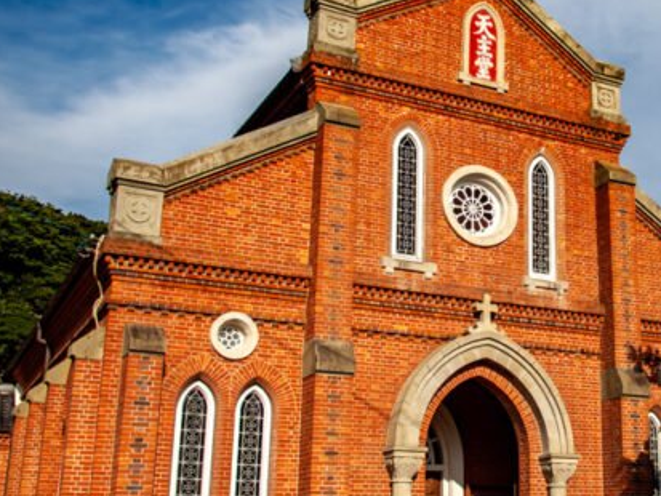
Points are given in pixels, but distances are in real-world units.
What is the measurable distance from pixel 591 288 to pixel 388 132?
476cm

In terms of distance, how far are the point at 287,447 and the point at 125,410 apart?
2.47m

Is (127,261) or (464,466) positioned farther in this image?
(464,466)

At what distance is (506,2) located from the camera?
18578mm

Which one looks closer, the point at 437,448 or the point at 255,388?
the point at 255,388

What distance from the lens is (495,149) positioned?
1783 centimetres

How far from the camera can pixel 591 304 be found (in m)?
17.6

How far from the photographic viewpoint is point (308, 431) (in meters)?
15.3

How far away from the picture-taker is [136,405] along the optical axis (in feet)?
47.9

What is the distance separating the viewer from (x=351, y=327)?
15.9 m

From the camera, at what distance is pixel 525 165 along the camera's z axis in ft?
58.9

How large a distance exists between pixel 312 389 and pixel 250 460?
1420 millimetres

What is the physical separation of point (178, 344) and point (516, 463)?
6.43 m

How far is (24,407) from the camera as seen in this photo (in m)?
21.3

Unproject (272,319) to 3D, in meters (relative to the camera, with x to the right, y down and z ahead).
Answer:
(-0.85, 1.11, 15.90)

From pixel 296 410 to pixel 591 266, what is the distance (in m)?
6.19

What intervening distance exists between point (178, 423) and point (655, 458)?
27.7 ft

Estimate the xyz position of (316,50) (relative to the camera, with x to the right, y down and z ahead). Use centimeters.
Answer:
(-20, -332, 1682)

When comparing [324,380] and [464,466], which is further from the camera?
[464,466]

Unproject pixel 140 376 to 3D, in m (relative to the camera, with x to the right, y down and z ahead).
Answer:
(-2.61, 1.81, 14.68)

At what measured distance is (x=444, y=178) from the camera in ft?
56.6
